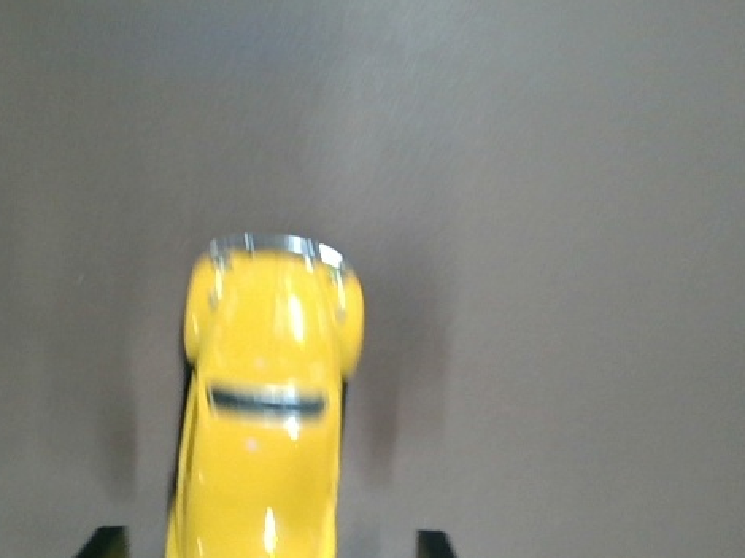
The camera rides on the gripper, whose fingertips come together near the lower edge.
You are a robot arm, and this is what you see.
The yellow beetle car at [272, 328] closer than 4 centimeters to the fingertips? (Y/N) N
